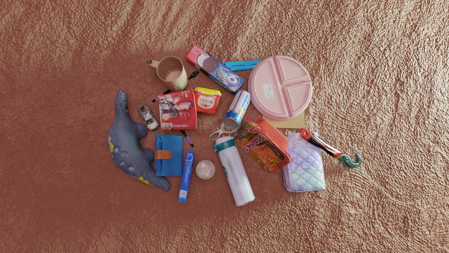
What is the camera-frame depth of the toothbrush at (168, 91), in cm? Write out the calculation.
Edges: (152, 102), (198, 71)
Physical size across the line of sight ≈ 18.8 cm
Size in pixels = √((198 - 152)² + (102 - 71)²) = 55 px
Focal length ≈ 320 px
Distance = focal length × physical size / size in pixels = 320 × 18.8 / 55 = 109.4 cm
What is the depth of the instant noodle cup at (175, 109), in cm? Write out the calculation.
Edges: (177, 91), (177, 130)
Physical size across the line of sight ≈ 12.0 cm
Size in pixels = 130 - 91 = 39 px
Distance = focal length × physical size / size in pixels = 320 × 12.0 / 39 = 98.5 cm
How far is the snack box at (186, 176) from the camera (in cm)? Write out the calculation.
Edges: (191, 150), (182, 202)
Physical size across the line of sight ≈ 16.7 cm
Size in pixels = √((191 - 182)² + (202 - 150)²) = 53 px
Distance = focal length × physical size / size in pixels = 320 × 16.7 / 53 = 100.8 cm
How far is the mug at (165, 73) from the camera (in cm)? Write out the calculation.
Edges: (150, 58), (179, 91)
Physical size across the line of sight ≈ 14.1 cm
Size in pixels = √((179 - 150)² + (91 - 58)²) = 44 px
Distance = focal length × physical size / size in pixels = 320 × 14.1 / 44 = 102.5 cm
